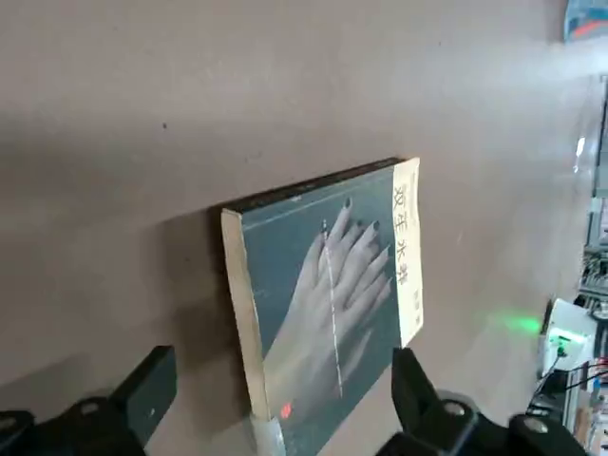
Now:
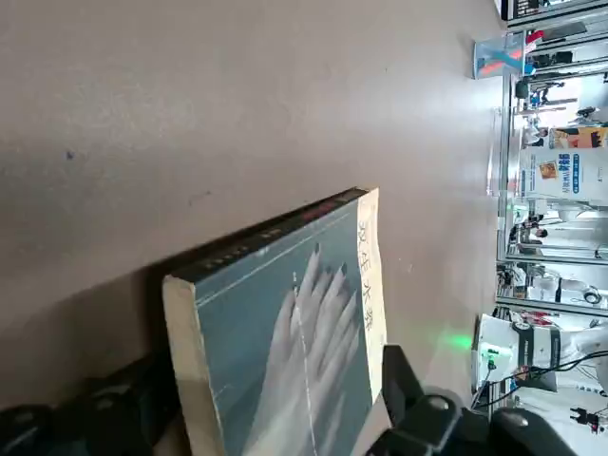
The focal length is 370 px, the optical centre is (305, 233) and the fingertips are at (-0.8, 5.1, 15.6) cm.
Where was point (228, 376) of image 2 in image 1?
[264, 284]
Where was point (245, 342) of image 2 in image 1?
[279, 264]
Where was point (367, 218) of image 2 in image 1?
[405, 184]
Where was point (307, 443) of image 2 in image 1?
[330, 357]
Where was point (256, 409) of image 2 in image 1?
[284, 317]
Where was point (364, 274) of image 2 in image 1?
[399, 233]
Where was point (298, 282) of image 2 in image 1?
[328, 228]
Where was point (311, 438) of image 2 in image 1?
[334, 355]
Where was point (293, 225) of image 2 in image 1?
[325, 182]
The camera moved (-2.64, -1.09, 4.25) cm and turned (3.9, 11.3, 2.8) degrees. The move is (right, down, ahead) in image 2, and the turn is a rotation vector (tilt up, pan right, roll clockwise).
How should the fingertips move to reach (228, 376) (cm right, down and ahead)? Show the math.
In image 1: (264, 284)
Lens distortion: small
Without the rotation = (264, 284) rotated by (-3.9, -11.3, -2.8) degrees = (190, 317)
Disparity in y = 317 − 376 = -59 px
Pixels from centre = 317 − 233 = 84 px
Depth = (focal length × move down − pixels from centre × move ahead) / disparity = (370 × (-1.09) − 84 × 4.25) / (-59) = (-403.3 − 357) / (-59) = -760.3 / (-59) = 12.9 cm
Right of the camera = (x − centre x) × depth / focal length = (228 − 305) × 12.9 / 370 = -2.7 cm
Down from the camera = (y − centre y) × depth / focal length = (376 − 233) × 12.9 / 370 = 5.0 cm
Offset = (right, down, depth) − fingertips = (-2.7, 5.0, 12.9) − (-0.8, 5.1, 15.6) = (-1.9, -0.1, -2.7) cm
Between the fingers? maybe
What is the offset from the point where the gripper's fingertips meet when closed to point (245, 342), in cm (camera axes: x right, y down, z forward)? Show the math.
In image 1: (279, 264)
Lens distortion: small
Without the rotation = (279, 264) rotated by (-3.9, -11.3, -2.8) degrees = (205, 294)
Disparity in y = 294 − 342 = -48 px
Pixels from centre = 294 − 233 = 61 px
Depth = (focal length × move down − pixels from centre × move ahead) / disparity = (370 × (-1.09) − 61 × 4.25) / (-48) = (-403.3 − 259.25) / (-48) = -662.55 / (-48) = 13.8 cm
Right of the camera = (x − centre x) × depth / focal length = (245 − 305) × 13.8 / 370 = -2.2 cm
Down from the camera = (y − centre y) × depth / focal length = (342 − 233) × 13.8 / 370 = 4.1 cm
Offset = (right, down, depth) − fingertips = (-2.2, 4.1, 13.8) − (-0.8, 5.1, 15.6) = (-1.4, -1.0, -1.8) cm
Between the fingers? maybe
